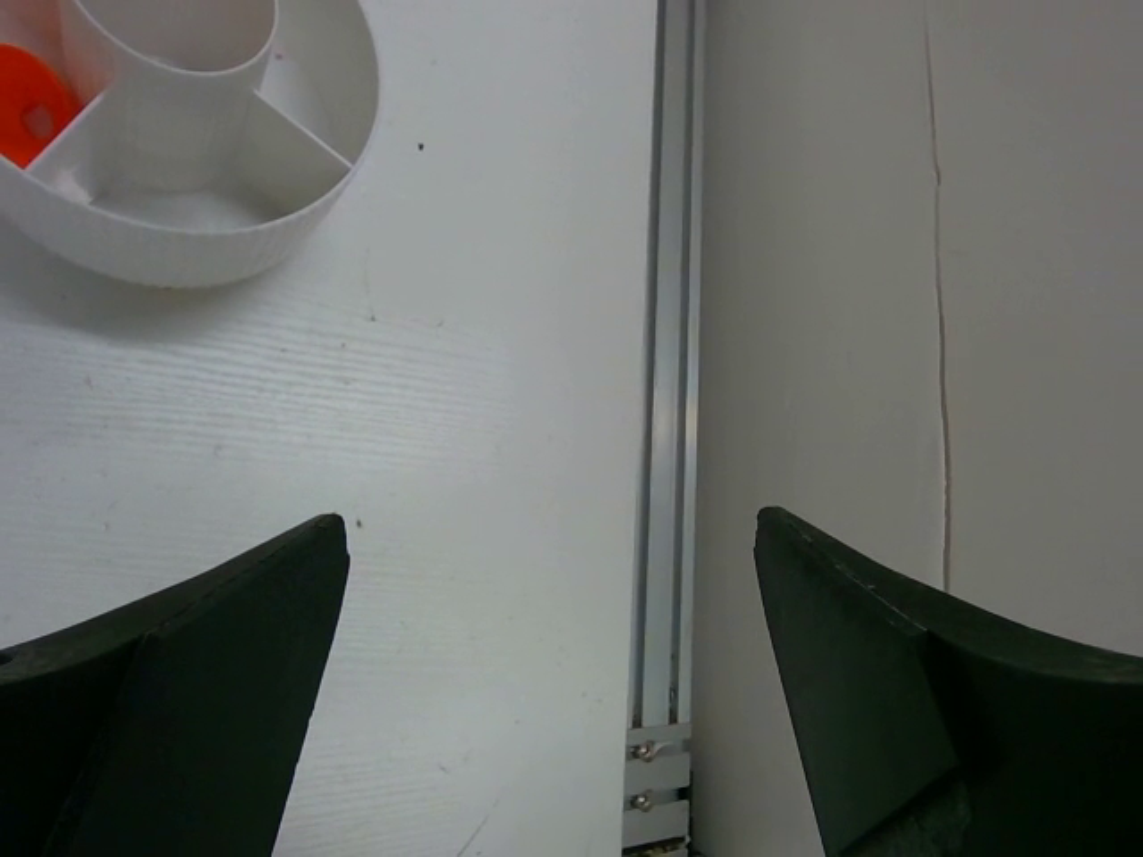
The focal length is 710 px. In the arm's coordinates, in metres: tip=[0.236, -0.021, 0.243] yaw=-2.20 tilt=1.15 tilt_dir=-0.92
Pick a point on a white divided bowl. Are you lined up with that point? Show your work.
White divided bowl: pixel (220, 134)
Where the gripper would land if lowered vertically: (312, 550)
Error right in the image ≈ -0.060 m
Error up in the image ≈ 0.149 m
Image right, in the arm's axes = (cos(yaw), sin(yaw)) = (cos(-2.20), sin(-2.20)) = (-0.589, -0.808)
Image up, in the arm's axes = (-sin(yaw), cos(yaw)) = (0.808, -0.589)
Move = error right * image right + error up * image up = -0.060 * (-0.589, -0.808) + 0.149 * (0.808, -0.589) = (0.156, -0.039) m
Goal = tip + move = (0.236, -0.021) + (0.156, -0.039) = (0.392, -0.060) m
Distance to move = sqrt(0.156^2 + (-0.039)^2) = 0.161 m
Lined up (within 0.02 m)? 0.161 >= 0.02, so no
